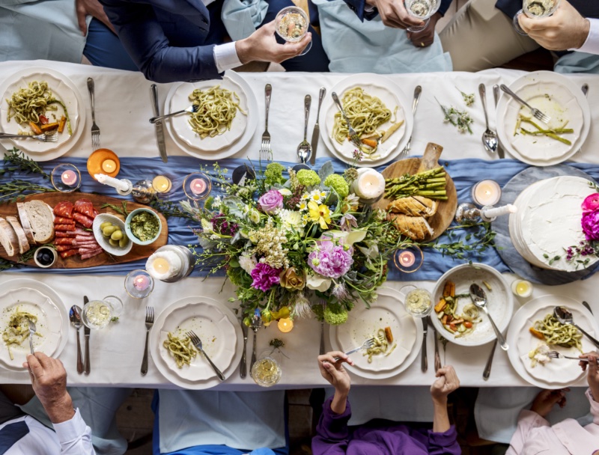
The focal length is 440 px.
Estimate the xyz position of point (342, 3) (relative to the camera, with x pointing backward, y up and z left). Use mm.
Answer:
(-2166, 1095, -210)

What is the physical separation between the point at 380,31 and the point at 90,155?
143 cm

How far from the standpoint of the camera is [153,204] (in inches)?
72.9

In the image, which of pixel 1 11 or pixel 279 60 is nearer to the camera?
pixel 279 60

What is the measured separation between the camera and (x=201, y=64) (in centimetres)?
172

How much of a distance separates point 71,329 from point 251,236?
1.01m

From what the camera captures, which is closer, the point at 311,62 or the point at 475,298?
the point at 475,298

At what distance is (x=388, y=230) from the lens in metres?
1.75

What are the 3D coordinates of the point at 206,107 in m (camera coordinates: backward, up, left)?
(-1.84, 0.50, 0.39)

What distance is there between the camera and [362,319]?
1.83m

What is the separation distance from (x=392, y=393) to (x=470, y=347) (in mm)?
530

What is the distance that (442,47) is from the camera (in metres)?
2.40

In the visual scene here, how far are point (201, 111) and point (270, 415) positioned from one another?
57.9 inches

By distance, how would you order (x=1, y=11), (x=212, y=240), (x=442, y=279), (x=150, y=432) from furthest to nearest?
(x=150, y=432)
(x=1, y=11)
(x=442, y=279)
(x=212, y=240)

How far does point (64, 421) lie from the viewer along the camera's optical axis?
5.92 ft

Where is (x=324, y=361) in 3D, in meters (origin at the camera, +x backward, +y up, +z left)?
(-1.71, -0.52, -0.10)

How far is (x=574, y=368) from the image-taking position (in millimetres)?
1818

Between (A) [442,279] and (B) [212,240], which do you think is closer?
(B) [212,240]

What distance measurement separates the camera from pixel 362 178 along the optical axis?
1528 mm

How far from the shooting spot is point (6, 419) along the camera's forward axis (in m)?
2.10

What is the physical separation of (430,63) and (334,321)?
138 centimetres

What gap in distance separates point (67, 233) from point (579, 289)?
213 cm

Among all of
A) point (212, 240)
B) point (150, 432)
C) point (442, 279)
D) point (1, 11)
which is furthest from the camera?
point (150, 432)
